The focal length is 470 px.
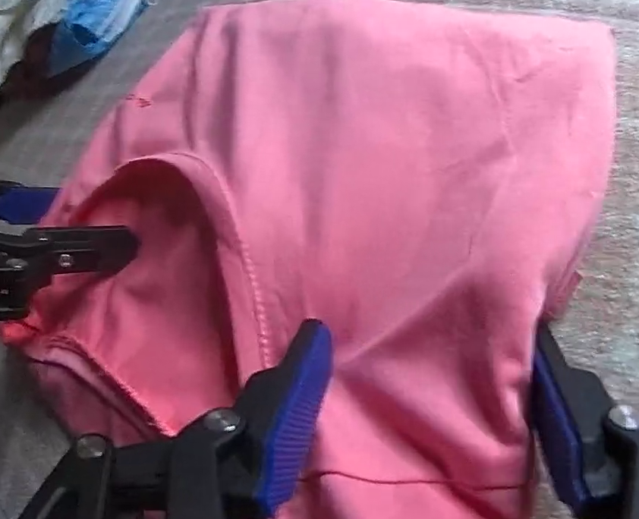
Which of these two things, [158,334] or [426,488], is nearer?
[426,488]

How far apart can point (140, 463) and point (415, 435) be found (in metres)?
0.07

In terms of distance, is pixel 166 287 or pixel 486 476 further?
pixel 166 287

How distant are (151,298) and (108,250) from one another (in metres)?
0.03

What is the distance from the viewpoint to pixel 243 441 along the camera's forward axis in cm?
8.6

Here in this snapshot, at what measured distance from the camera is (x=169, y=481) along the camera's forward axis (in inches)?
2.85

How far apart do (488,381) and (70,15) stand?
16.76 inches

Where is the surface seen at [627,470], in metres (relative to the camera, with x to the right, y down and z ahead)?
(0.051, 0.039, 0.063)

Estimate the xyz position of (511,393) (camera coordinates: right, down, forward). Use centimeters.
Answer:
(4.5, 3.3, 10.3)

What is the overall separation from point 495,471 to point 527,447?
10mm

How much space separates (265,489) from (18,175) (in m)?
0.42

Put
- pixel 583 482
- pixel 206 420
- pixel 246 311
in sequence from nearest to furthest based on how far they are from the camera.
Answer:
1. pixel 583 482
2. pixel 206 420
3. pixel 246 311

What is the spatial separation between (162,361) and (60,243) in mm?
61

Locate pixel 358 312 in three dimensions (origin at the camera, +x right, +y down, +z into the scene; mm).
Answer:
(12, 16, 143)

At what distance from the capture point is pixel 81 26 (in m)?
0.34

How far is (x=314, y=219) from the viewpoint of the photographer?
0.515 ft

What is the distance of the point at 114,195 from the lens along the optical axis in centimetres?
19.3

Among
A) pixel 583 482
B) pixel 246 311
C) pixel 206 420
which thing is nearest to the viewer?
pixel 583 482

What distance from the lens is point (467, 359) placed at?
0.371 feet

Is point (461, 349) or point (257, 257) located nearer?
point (461, 349)

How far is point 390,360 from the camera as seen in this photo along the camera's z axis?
0.412 feet

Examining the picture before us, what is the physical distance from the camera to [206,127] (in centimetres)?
18.5

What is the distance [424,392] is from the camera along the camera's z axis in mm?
116
